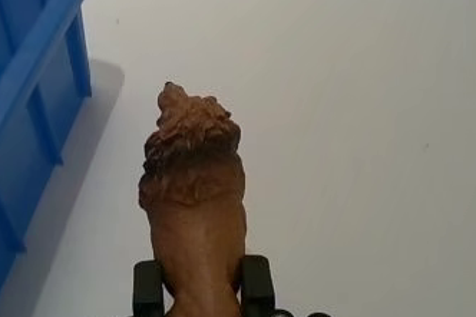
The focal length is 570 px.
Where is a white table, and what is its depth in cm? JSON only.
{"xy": [446, 75], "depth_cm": 30.9}
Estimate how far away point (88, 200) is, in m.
0.252
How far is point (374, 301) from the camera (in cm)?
22.0
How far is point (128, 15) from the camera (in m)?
0.345
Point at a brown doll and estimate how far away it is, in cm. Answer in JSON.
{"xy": [197, 202], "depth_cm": 16.2}
